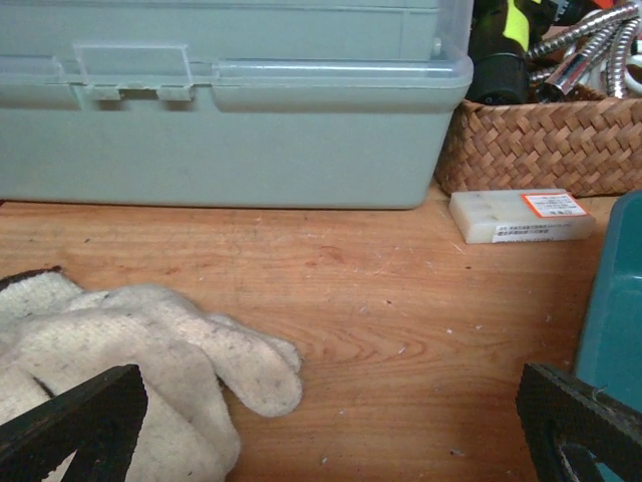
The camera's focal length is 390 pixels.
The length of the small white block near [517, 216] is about 0.102 m.
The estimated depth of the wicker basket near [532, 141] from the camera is 0.299 m.
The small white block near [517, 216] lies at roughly 0.294 m from the camera.
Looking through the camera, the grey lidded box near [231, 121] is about 0.268 m away.
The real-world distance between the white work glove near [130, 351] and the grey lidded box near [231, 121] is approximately 0.164 m.
